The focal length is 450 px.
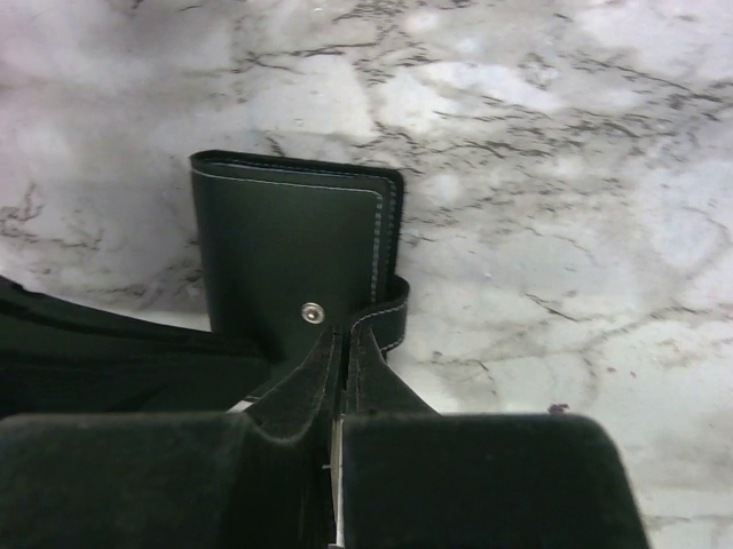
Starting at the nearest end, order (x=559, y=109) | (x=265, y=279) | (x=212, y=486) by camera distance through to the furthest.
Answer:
(x=212, y=486) → (x=559, y=109) → (x=265, y=279)

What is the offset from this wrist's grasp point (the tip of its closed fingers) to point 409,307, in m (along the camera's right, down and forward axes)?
(0.022, -0.007, 0.037)

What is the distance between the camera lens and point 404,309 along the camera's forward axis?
6.64 inches

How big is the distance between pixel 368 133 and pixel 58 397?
0.409 feet

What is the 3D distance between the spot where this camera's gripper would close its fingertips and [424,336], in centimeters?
5.2

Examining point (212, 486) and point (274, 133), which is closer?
point (212, 486)

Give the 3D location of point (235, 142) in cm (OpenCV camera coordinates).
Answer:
(-4.9, -5.0, 16.4)

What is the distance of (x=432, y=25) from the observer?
13.6cm

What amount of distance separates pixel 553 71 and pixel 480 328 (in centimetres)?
9.9

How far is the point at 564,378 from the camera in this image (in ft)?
0.63

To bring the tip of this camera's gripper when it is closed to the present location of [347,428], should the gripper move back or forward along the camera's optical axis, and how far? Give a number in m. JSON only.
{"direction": "back", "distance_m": 0.116}

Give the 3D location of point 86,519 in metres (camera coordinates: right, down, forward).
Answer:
(-0.019, 0.016, 0.029)

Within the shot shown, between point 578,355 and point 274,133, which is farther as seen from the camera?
point 578,355

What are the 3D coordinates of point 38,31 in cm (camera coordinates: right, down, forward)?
(-11.6, -8.6, 15.5)

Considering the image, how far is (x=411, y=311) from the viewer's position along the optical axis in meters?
0.19

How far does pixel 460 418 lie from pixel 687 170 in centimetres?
15.4

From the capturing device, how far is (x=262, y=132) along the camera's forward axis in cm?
16.0

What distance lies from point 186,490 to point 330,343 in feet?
0.31

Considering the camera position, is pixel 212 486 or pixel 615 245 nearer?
pixel 212 486

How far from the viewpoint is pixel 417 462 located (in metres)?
0.03

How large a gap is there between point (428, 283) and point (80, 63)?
0.15 metres

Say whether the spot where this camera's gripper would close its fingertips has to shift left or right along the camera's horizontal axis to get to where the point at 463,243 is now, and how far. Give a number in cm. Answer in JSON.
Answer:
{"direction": "right", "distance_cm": 4.1}

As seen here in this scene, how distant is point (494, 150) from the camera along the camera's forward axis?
5.95 inches

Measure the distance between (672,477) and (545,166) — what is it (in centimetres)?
16.7

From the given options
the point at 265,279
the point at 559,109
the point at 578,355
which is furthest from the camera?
the point at 578,355

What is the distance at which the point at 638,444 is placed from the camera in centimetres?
20.3

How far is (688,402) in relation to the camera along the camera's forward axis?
0.19 metres
